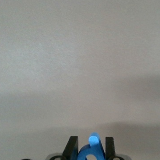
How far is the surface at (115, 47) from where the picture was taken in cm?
20.9
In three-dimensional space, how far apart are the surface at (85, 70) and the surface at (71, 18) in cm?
6.7
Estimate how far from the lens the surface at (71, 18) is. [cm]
21.8
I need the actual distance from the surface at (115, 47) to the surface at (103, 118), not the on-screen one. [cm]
9.1
